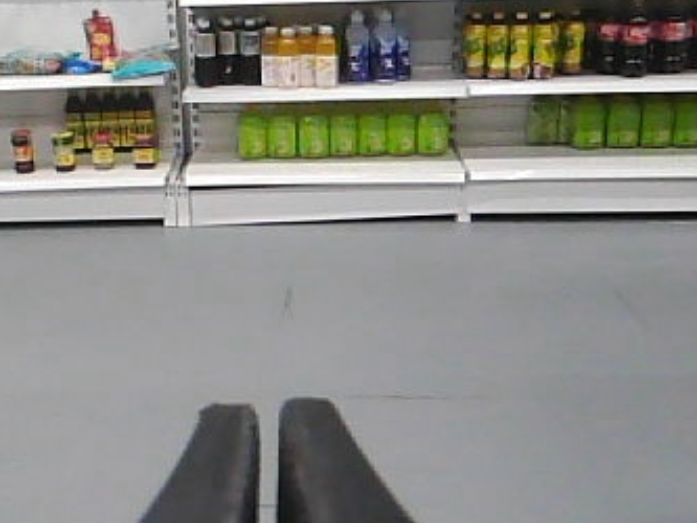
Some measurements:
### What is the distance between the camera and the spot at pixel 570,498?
about 1.88 metres

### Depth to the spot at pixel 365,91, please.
about 3.23 metres

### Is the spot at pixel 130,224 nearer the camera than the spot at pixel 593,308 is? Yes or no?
no

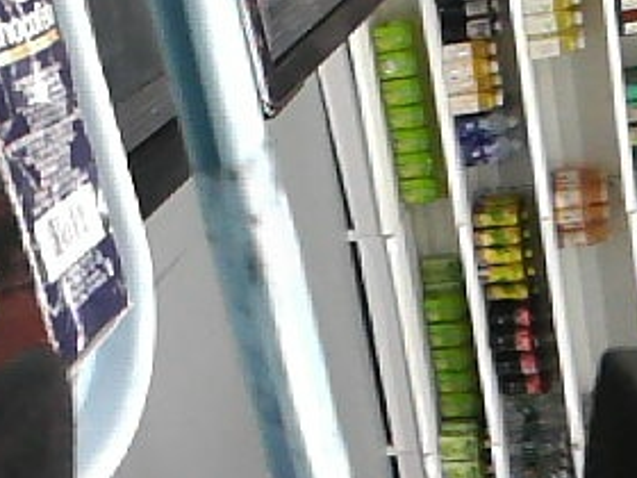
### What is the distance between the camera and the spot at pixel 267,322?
about 0.16 metres

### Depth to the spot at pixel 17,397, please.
about 0.10 metres

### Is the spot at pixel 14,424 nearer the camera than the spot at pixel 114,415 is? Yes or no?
yes

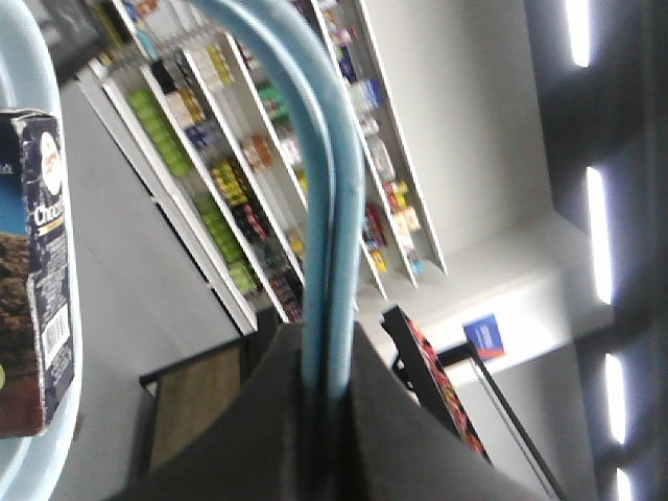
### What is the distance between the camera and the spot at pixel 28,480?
about 0.21 metres

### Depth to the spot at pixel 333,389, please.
about 0.09 metres

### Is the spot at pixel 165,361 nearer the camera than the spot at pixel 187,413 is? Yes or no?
no

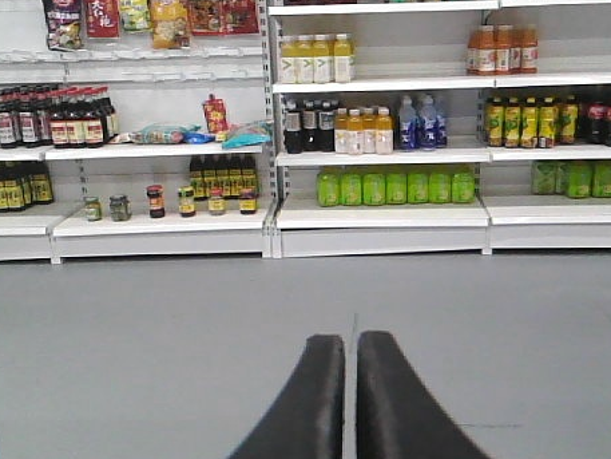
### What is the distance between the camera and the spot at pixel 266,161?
about 3.00 metres

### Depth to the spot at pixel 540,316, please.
about 2.20 metres

